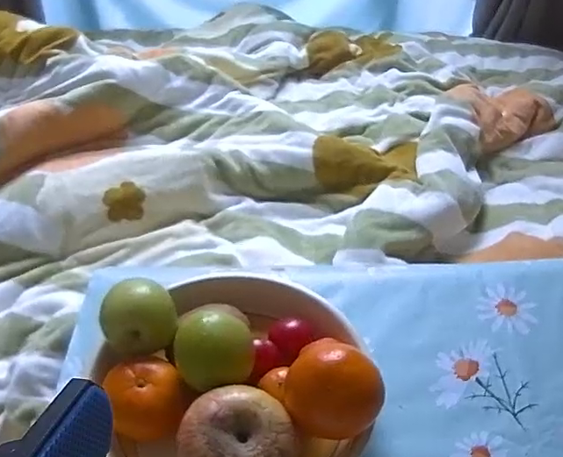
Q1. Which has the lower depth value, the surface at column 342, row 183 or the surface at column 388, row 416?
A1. the surface at column 388, row 416

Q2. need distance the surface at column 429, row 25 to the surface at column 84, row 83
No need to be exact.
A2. 110 centimeters

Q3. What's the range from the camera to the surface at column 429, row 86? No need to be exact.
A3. 106 centimeters

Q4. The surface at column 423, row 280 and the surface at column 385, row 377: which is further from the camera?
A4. the surface at column 423, row 280

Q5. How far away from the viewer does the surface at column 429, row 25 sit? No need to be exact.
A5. 155 centimeters

